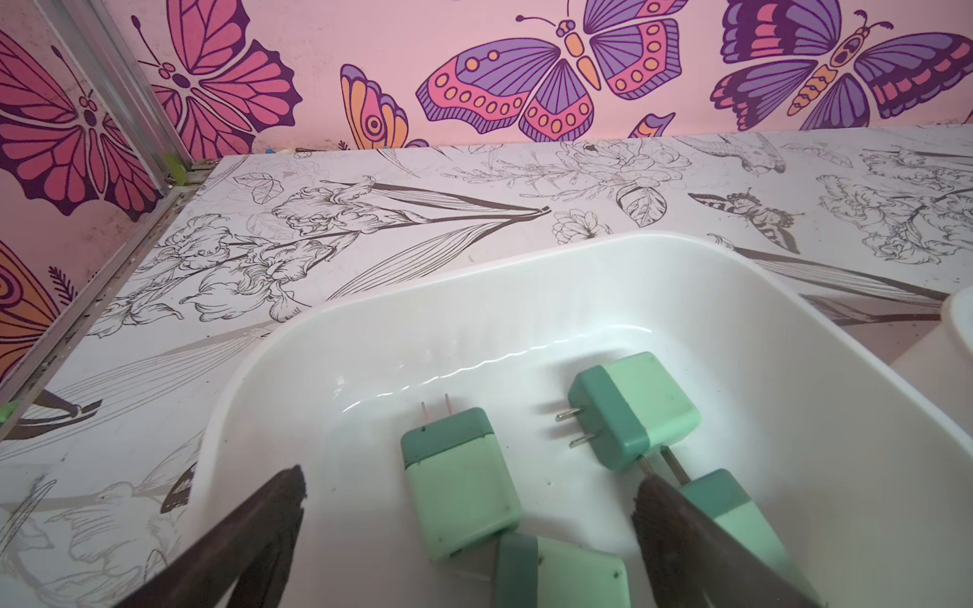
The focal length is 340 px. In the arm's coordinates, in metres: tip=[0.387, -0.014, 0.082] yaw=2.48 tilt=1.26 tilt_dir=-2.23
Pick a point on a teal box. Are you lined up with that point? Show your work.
Teal box: at (461, 484)
Where the gripper would land if it went straight down: (471, 537)
Error right in the picture: about -0.004 m
Error up in the picture: about 0.018 m
Picture right, in the arm's axes = (cos(yaw), sin(yaw)) = (cos(2.48), sin(2.48)) = (-0.789, 0.614)
Picture up, in the arm's axes = (-sin(yaw), cos(yaw)) = (-0.614, -0.789)
Move = error right * picture right + error up * picture up = -0.004 * (-0.789, 0.614) + 0.018 * (-0.614, -0.789) = (-0.008, -0.017) m
New position = tip + move = (0.387, -0.014) + (-0.008, -0.017) = (0.379, -0.031) m
Distance to move = sqrt((-0.008)^2 + (-0.017)^2) = 0.019 m
Lined up (within 0.02 m)? 0.019 < 0.02, so yes
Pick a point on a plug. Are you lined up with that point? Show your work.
Plug: at (549, 573)
Where the gripper would land if it went straight down: (471, 537)
Error right in the picture: about 0.028 m
Error up in the picture: about -0.010 m
Picture right, in the arm's axes = (cos(yaw), sin(yaw)) = (cos(2.48), sin(2.48)) = (-0.789, 0.614)
Picture up, in the arm's axes = (-sin(yaw), cos(yaw)) = (-0.614, -0.789)
Move = error right * picture right + error up * picture up = 0.028 * (-0.789, 0.614) + (-0.010) * (-0.614, -0.789) = (-0.016, 0.025) m
New position = tip + move = (0.387, -0.014) + (-0.016, 0.025) = (0.371, 0.011) m
Distance to move = sqrt((-0.016)^2 + 0.025^2) = 0.030 m
Lined up (within 0.02 m)? 0.030 >= 0.02, so no
